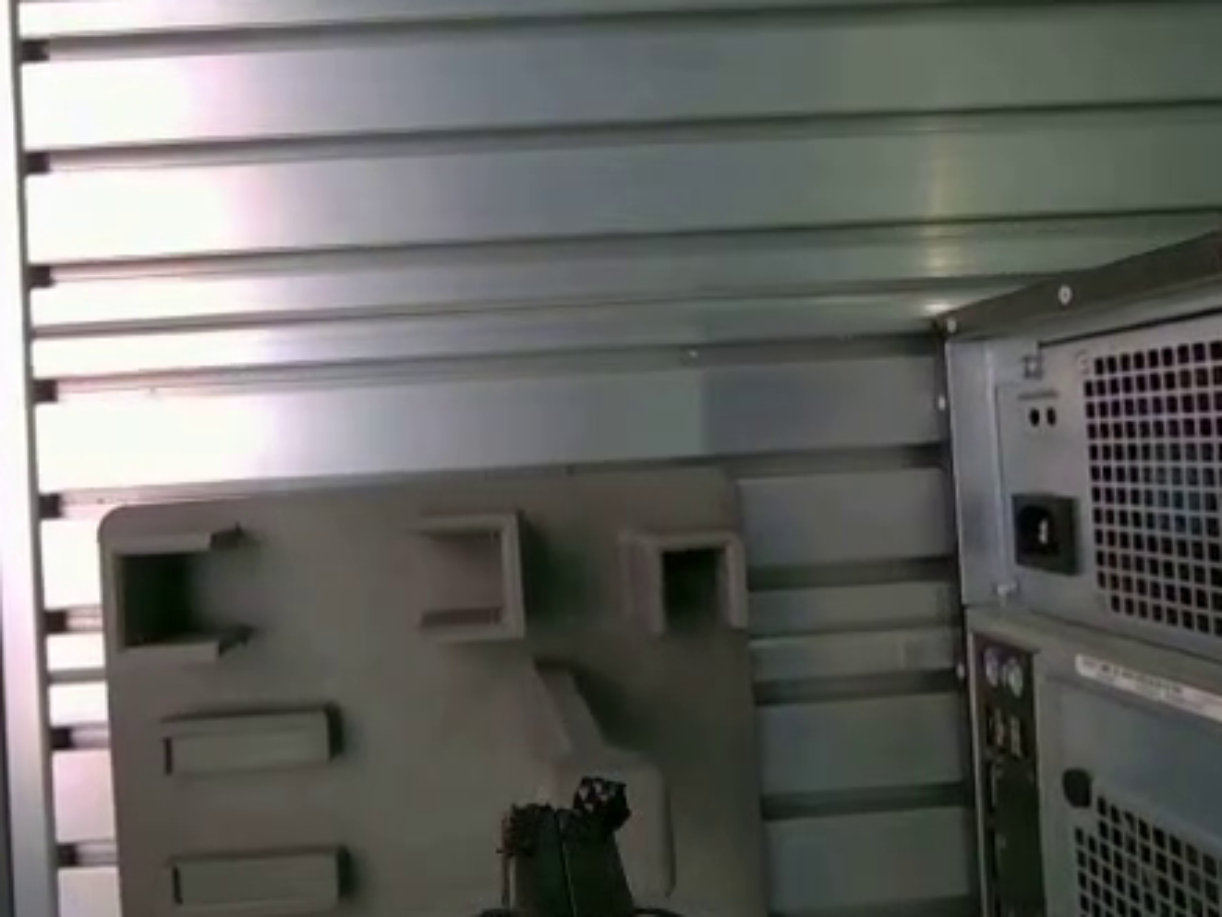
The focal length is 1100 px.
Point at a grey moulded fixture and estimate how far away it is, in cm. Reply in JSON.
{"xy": [414, 663], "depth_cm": 37.1}
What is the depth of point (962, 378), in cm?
37.6
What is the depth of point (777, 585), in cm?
38.4
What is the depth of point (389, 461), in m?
0.378
